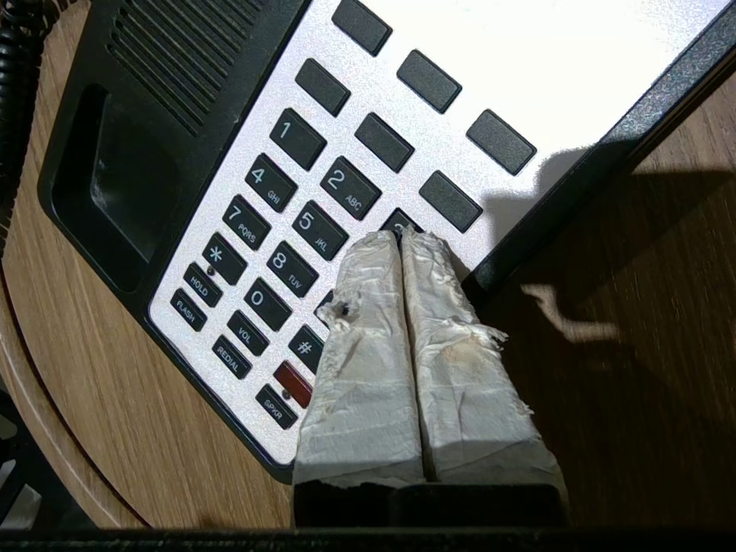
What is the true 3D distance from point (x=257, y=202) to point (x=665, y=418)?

My estimate is 5.4 inches.

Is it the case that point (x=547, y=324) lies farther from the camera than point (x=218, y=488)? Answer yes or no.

no

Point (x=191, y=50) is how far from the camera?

It's roughly 5.7 inches from the lens.

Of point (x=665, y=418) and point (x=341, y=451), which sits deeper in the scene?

Point (x=665, y=418) sits farther back.

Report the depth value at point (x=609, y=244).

Estimated at 5.8 inches.

